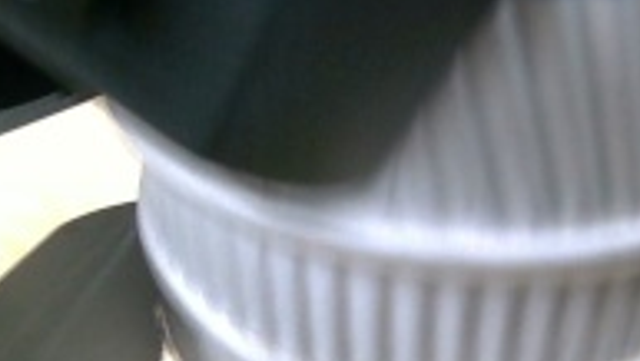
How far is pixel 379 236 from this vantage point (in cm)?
4.7

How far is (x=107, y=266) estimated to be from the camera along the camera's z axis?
0.07 m

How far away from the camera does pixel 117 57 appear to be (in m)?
0.05

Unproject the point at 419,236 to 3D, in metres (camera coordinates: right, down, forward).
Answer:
(0.007, 0.004, 0.047)

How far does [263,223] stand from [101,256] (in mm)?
31

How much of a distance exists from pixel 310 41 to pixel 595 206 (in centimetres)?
2.2

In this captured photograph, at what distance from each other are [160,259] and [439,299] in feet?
0.10

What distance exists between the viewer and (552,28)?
38 mm

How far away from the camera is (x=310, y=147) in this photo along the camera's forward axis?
0.05 metres

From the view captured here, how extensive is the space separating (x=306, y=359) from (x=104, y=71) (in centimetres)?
2.8

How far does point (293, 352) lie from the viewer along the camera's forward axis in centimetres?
5.9

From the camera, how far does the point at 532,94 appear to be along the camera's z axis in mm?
40

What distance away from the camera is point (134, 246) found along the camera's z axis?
0.260ft

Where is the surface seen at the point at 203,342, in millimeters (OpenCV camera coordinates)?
(-10, 15, 66)

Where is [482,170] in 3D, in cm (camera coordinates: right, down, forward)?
(1.0, -0.1, 4.4)

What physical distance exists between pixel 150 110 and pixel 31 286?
1.39 inches

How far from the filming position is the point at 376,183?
4.8 centimetres
